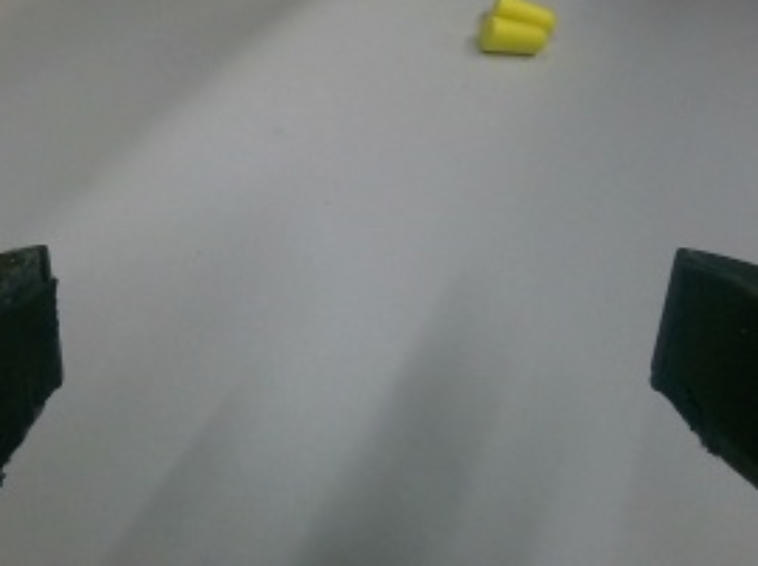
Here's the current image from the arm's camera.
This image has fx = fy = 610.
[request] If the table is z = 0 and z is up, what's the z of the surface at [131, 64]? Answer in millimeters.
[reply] 0
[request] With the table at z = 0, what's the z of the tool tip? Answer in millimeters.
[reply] 40
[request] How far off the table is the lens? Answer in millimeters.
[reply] 132
